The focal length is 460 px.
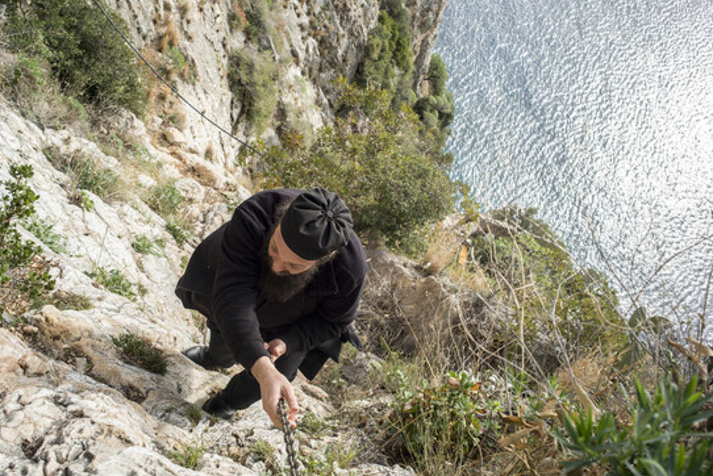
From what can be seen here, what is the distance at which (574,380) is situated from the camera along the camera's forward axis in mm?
1681

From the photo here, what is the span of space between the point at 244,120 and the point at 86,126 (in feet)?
22.9

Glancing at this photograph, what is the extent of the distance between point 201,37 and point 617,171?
1223cm

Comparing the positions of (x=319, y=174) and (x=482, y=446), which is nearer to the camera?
(x=482, y=446)

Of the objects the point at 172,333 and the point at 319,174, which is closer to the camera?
the point at 172,333

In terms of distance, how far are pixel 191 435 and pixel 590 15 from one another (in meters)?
26.7

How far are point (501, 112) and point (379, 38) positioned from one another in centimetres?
622

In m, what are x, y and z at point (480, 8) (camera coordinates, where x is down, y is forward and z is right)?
(-12.50, 25.33, 6.75)

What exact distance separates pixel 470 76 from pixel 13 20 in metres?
20.7

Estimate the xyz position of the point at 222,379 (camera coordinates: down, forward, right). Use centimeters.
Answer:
(103, 330, -98)

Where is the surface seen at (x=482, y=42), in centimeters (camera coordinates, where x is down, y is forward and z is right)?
(-1007, 2396, 646)

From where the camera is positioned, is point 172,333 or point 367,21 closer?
point 172,333

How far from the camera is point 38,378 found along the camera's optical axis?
2.06 meters

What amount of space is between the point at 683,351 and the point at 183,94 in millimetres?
9812

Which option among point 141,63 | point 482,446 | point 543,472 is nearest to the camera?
point 543,472

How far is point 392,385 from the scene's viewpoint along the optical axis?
3.41m

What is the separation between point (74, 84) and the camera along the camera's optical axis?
648 cm

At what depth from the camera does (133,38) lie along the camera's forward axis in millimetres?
8437

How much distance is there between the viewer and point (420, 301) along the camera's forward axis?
20.0 feet

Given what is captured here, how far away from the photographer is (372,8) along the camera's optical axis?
20364mm

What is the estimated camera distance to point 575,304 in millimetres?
6212

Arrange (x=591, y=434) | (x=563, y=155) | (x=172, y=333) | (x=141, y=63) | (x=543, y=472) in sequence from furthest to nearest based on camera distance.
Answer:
1. (x=563, y=155)
2. (x=141, y=63)
3. (x=172, y=333)
4. (x=543, y=472)
5. (x=591, y=434)

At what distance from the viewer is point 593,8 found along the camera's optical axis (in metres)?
22.8
